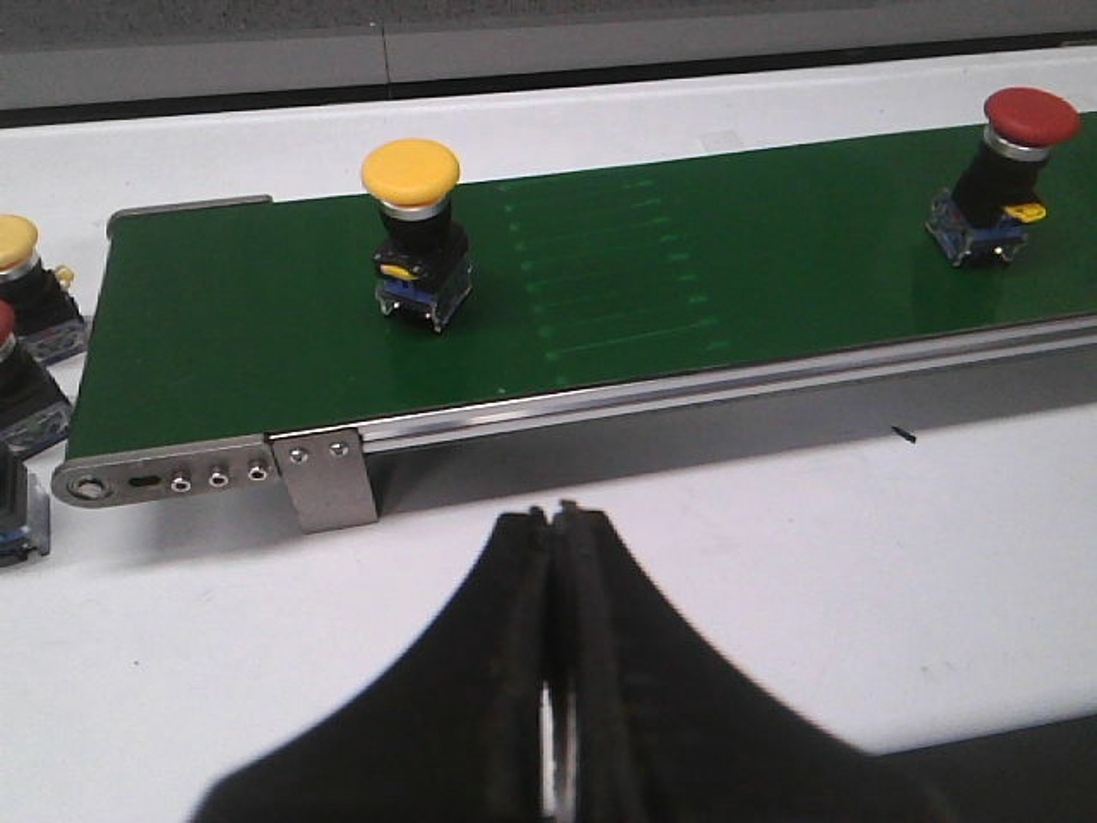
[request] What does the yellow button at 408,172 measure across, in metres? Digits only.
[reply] 0.036
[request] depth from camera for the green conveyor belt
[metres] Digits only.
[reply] 0.369
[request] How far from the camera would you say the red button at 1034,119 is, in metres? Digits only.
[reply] 0.353
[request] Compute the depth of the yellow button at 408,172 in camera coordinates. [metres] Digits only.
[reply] 0.323
